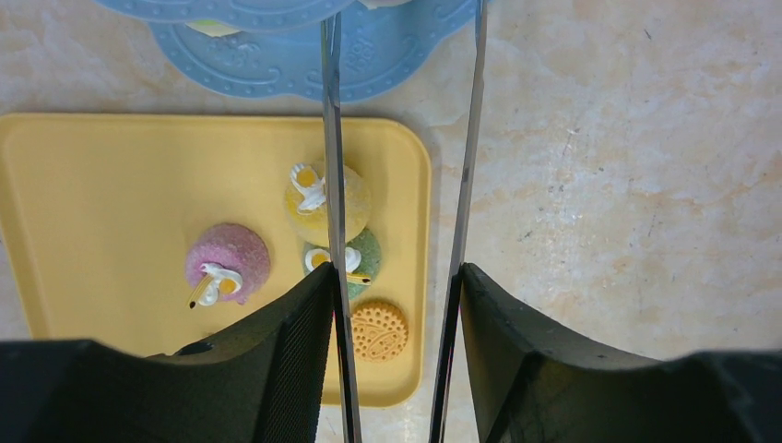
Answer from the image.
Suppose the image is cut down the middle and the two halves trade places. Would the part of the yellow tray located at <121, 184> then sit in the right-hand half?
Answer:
yes
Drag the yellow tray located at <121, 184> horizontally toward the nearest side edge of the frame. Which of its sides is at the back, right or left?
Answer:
right
